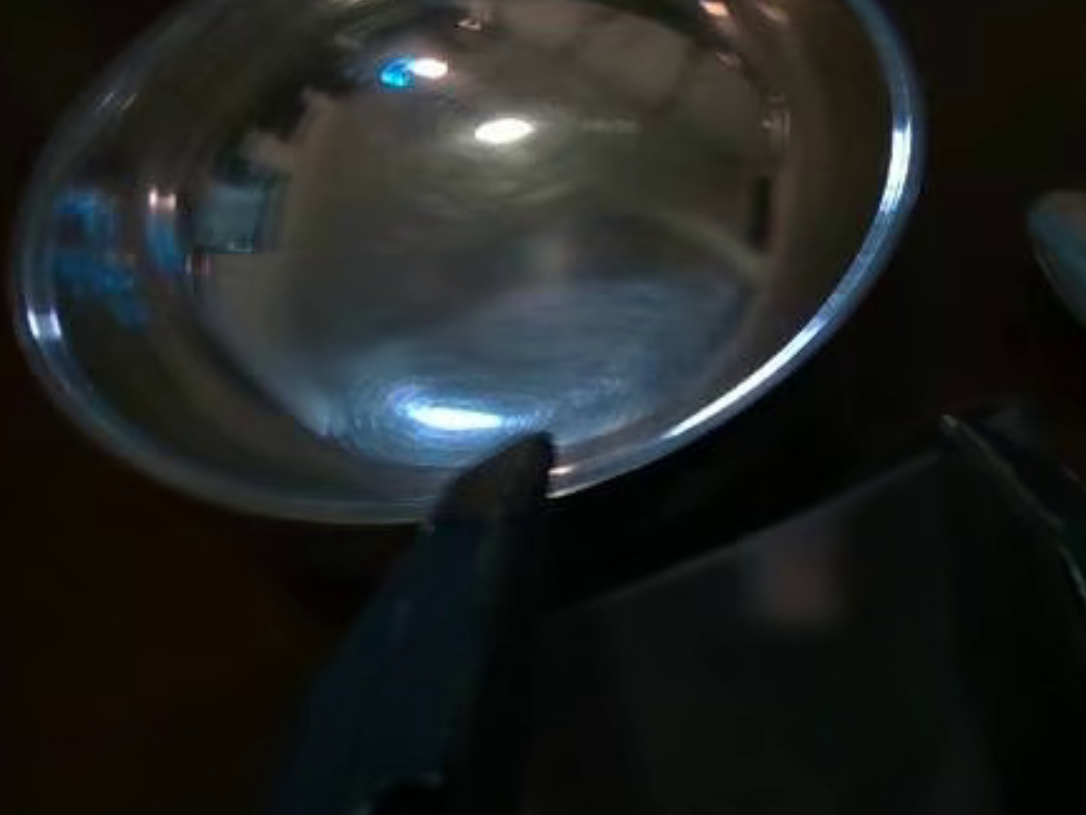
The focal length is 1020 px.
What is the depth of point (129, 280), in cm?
19.3
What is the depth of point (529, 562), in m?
0.085
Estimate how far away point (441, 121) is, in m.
0.231
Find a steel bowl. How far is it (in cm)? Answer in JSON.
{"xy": [481, 169], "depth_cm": 22.8}
